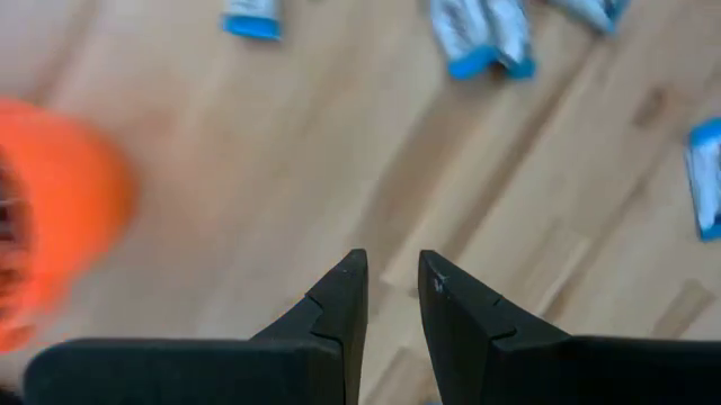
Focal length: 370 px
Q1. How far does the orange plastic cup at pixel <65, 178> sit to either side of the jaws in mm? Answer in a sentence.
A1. The side-to-side move that centers the gripper on the orange plastic cup at pixel <65, 178> is 158 mm left.

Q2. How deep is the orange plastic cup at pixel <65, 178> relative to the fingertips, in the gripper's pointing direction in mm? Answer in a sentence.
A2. Measured along the approach axis, the fingertips are short of the orange plastic cup at pixel <65, 178> by 76 mm.

